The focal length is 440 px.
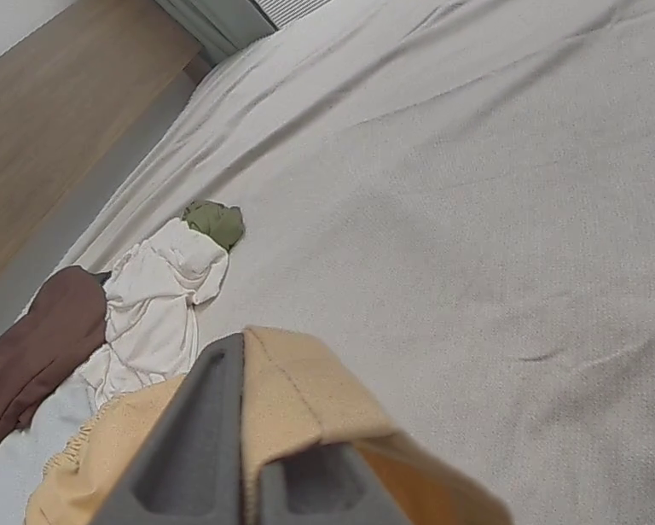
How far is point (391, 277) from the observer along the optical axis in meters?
0.37

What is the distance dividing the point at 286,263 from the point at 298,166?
0.16m

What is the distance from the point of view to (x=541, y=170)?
329 millimetres

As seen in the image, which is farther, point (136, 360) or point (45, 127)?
point (45, 127)

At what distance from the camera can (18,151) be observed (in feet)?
2.94

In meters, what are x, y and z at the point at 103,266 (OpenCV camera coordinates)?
(-0.412, 0.026, 0.779)

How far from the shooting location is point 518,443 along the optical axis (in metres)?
0.24

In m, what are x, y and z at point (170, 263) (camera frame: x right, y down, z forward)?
(-0.188, 0.007, 0.529)

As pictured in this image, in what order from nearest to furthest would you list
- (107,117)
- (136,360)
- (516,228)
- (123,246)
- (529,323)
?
1. (529,323)
2. (516,228)
3. (136,360)
4. (123,246)
5. (107,117)

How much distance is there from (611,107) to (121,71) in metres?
1.23

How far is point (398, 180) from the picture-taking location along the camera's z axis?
434 mm

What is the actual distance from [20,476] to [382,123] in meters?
0.60

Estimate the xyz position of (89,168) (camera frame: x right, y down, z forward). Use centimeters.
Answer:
(-61.6, -21.7, 103.5)

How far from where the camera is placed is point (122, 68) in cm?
111.4

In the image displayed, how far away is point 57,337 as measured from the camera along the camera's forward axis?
553 millimetres

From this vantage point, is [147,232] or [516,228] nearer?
[516,228]

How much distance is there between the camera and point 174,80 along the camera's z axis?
1.33 metres

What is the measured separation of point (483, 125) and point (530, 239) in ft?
0.48

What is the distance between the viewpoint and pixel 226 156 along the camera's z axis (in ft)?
2.47

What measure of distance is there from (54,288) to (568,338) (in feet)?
2.26

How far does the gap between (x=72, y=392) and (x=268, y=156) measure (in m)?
0.42

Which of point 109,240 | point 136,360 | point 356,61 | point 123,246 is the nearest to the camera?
point 136,360

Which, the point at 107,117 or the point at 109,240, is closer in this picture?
the point at 109,240
